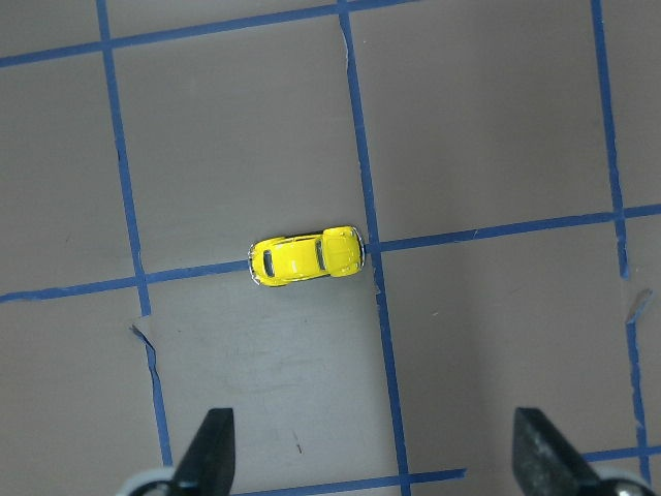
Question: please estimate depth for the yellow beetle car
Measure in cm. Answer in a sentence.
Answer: The camera's distance to the yellow beetle car comes out to 44.9 centimeters.

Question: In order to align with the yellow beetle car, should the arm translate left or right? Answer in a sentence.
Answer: Compared with the jaws, the yellow beetle car is off to the left.

